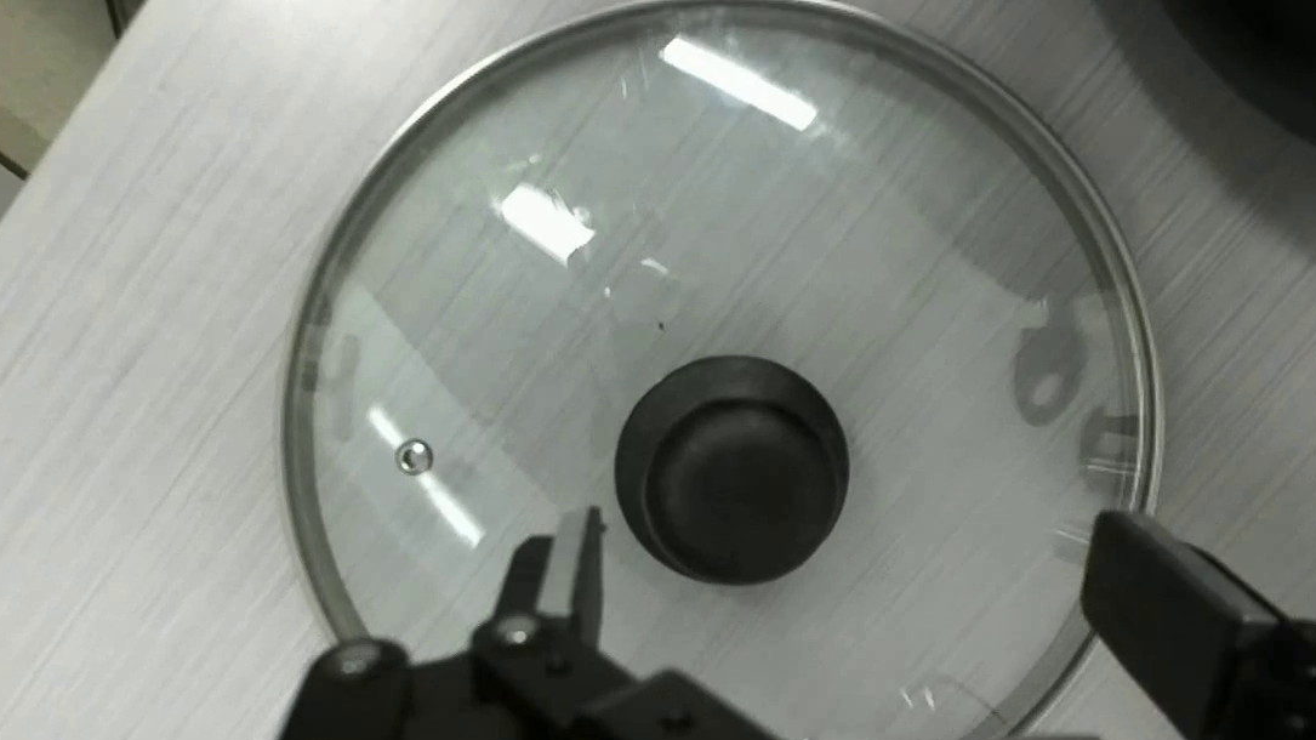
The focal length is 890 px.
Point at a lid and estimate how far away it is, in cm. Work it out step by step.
Pixel: (723, 301)
Endpoints: (319, 263), (1157, 448)
Size in pixels = sqrt((1157 - 319)**2 + (448 - 263)**2) = 858 px
Physical size ~ 24.7 cm
Distance = focal length * physical size / size in pixels = 890 * 24.7 / 858 = 25.6 cm
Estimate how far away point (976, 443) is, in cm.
26.4
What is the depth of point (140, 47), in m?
0.239
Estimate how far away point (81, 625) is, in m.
0.266
